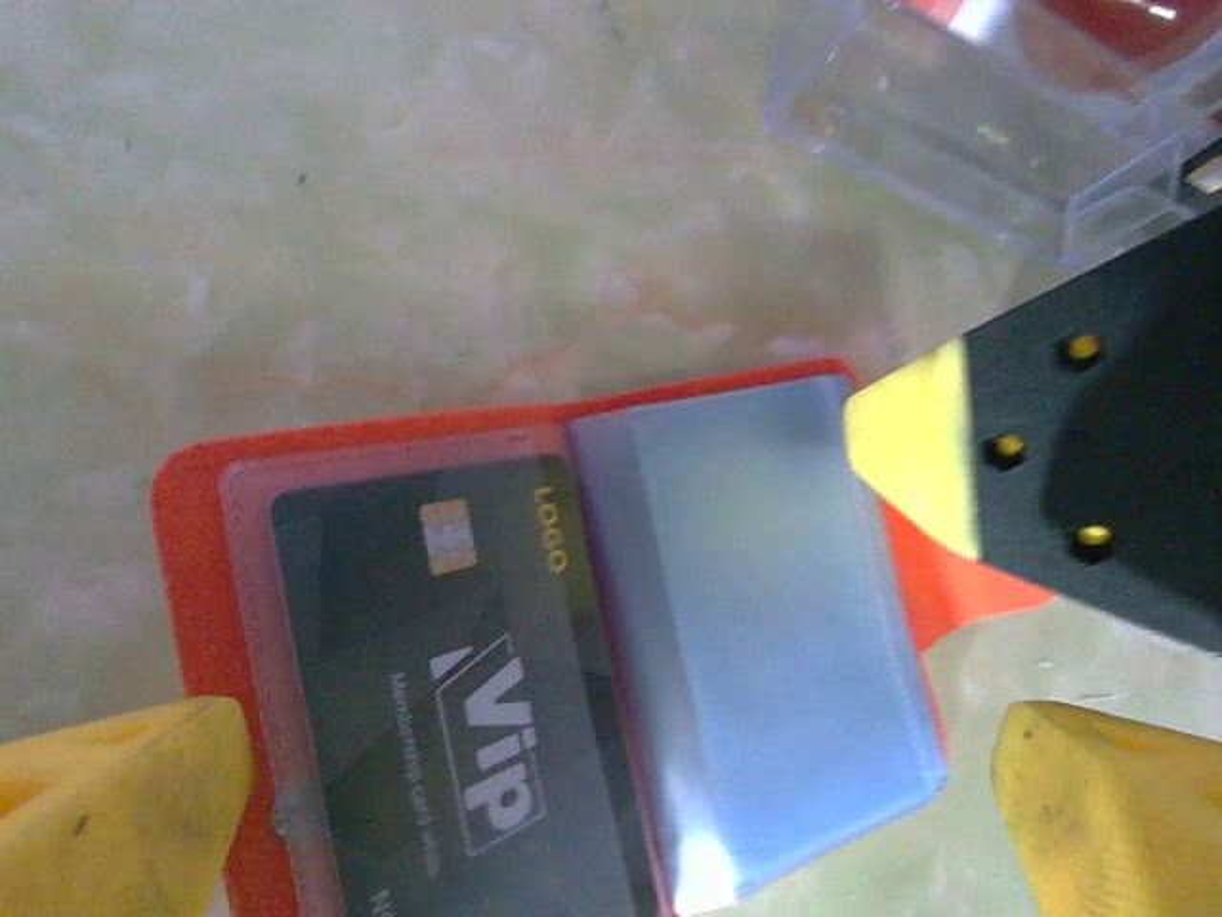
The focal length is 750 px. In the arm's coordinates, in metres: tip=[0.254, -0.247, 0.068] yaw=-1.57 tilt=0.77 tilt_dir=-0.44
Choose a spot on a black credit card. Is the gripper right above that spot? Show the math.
Black credit card: at (455, 663)
Going straight down, the gripper lands at: (547, 667)
Error right in the picture ≈ -0.016 m
Error up in the picture ≈ 0.001 m
Picture right, in the arm's axes = (cos(yaw), sin(yaw)) = (cos(-1.57), sin(-1.57)) = (0.001, -1.000)
Picture up, in the arm's axes = (-sin(yaw), cos(yaw)) = (1.000, 0.001)
Move = error right × picture right + error up × picture up = -0.016 × (0.001, -1.000) + 0.001 × (1.000, 0.001) = (0.001, 0.016) m
Target = tip + move = (0.254, -0.247) + (0.001, 0.016) = (0.255, -0.231) m
Distance to move = √(0.001² + 0.016²) = 0.016 m
Lined up (within 0.02 m)? 0.016 < 0.02, so yes
